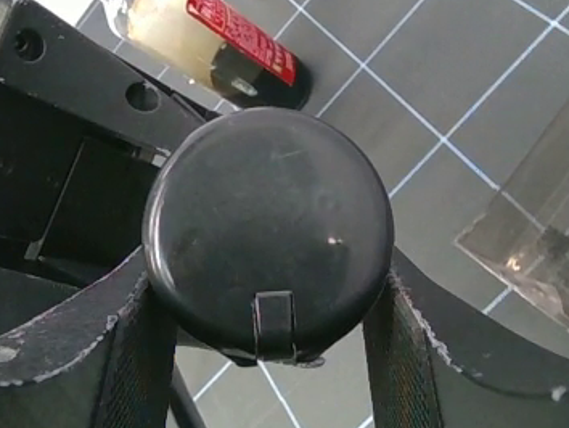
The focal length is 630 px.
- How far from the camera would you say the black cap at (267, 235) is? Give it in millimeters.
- ~100 mm
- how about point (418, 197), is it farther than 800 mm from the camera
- no
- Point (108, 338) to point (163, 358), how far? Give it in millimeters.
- ~34 mm
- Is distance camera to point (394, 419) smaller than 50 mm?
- no
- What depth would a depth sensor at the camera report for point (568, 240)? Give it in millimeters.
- ~379 mm
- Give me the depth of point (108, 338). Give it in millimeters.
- ~83 mm
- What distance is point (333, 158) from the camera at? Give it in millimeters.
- ~102 mm
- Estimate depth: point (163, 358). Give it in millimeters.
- ~116 mm
